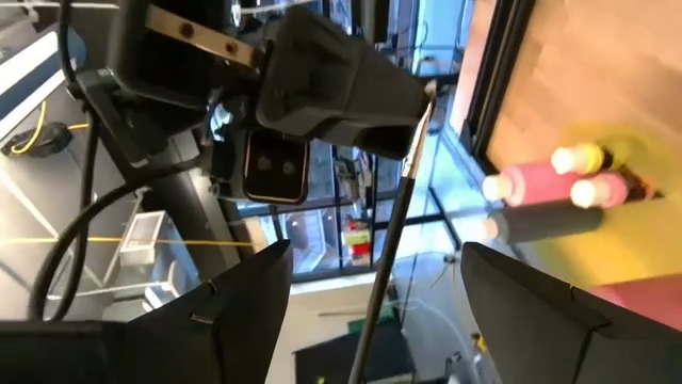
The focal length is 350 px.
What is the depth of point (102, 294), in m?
3.085
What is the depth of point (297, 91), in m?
0.169
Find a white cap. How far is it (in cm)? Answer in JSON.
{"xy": [498, 186], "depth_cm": 39.6}
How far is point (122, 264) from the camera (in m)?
3.339
